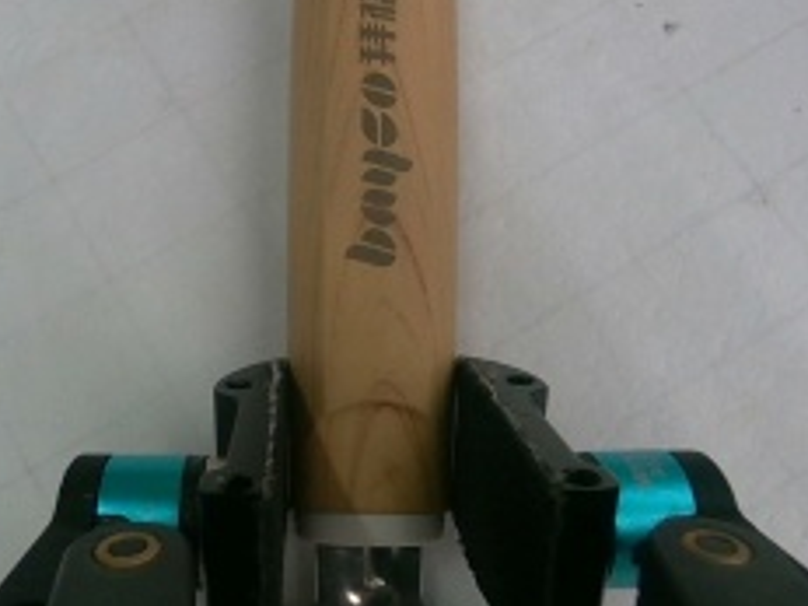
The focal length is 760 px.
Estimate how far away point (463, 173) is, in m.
0.121
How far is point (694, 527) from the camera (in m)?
0.068
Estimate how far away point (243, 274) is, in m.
0.118
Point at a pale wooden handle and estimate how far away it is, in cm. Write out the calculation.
Pixel: (372, 162)
Opposite edges: (292, 245), (456, 245)
Apparent size = 456 − 292 = 164 px
Real size ≈ 2.0 cm
Depth = focal length × real size ÷ apparent size = 760 × 2.0 ÷ 164 = 9.3 cm
